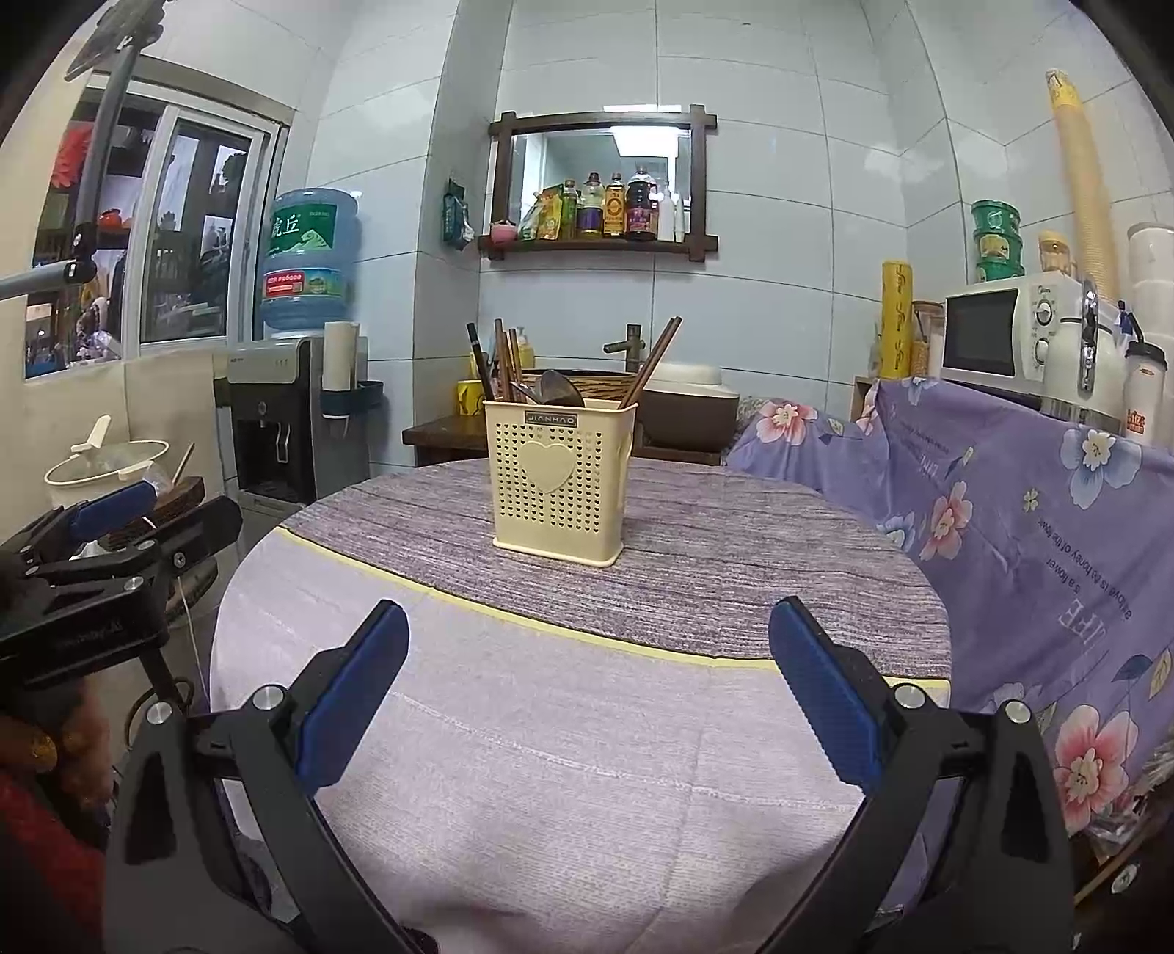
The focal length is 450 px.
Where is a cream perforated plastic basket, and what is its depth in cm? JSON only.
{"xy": [556, 461], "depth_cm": 42.3}
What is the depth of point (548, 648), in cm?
31.2
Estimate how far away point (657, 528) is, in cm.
53.9
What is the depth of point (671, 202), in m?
1.187
